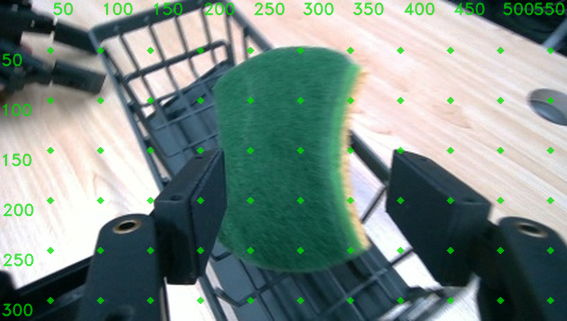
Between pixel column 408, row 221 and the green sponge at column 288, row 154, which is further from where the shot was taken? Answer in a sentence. The green sponge at column 288, row 154 lies farther out.
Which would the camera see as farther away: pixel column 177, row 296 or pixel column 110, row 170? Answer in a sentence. Pixel column 110, row 170, it's more distant.
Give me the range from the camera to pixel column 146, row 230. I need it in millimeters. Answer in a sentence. The depth is 64mm.
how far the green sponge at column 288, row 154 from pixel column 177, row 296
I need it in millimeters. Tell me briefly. Straight line: 137mm.
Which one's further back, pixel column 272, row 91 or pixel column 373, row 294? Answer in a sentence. My answer is pixel column 373, row 294.
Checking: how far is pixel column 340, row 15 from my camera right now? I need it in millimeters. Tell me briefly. Depth: 367mm.
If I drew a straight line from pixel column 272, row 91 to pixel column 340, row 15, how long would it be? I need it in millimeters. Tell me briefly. roughly 290mm
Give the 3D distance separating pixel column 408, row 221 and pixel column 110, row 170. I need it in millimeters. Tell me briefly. About 243mm apart.
